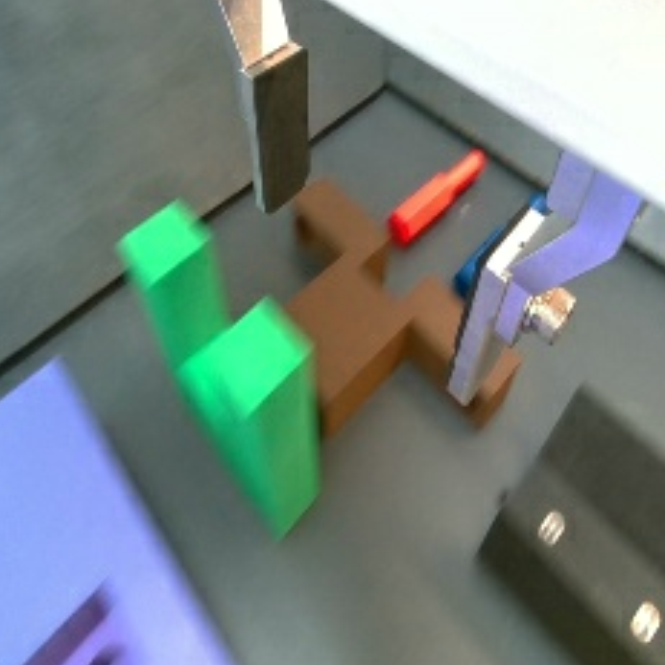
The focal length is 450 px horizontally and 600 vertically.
Give your best guess for how wide the green block @ (171,257) is. [centimetres] Answer: 3.4 cm.
